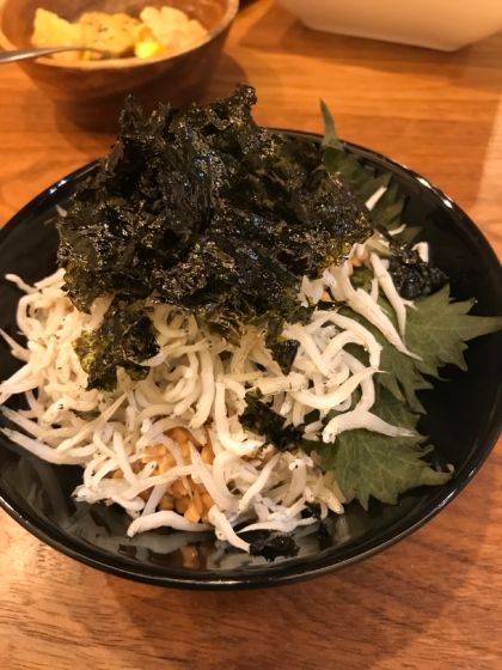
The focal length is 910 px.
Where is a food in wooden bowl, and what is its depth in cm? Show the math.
Location: (118, 34)
Opposite edges: (32, 35), (206, 32)
Apparent size = sqrt((206 - 32)**2 + (35 - 32)**2) = 174 px
True size ~ 8.7 cm
Distance from the camera = focal length * true size / apparent size = 910 * 8.7 / 174 = 45.5 cm
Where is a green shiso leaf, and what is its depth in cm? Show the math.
Location: (384, 458)
Opposite edges: (338, 483), (422, 438)
Apparent size = sqrt((422 - 338)**2 + (483 - 438)**2) = 95 px
True size ~ 3.3 cm
Distance from the camera = focal length * true size / apparent size = 910 * 3.3 / 95 = 31.6 cm
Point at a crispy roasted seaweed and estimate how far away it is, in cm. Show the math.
Location: (202, 227)
Opposite edges: (66, 278), (343, 180)
Apparent size = sqrt((343 - 66)**2 + (278 - 180)**2) = 294 px
True size ~ 10.1 cm
Distance from the camera = focal length * true size / apparent size = 910 * 10.1 / 294 = 31.3 cm
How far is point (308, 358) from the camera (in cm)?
32.0
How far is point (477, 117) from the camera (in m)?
0.471
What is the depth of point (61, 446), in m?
0.325
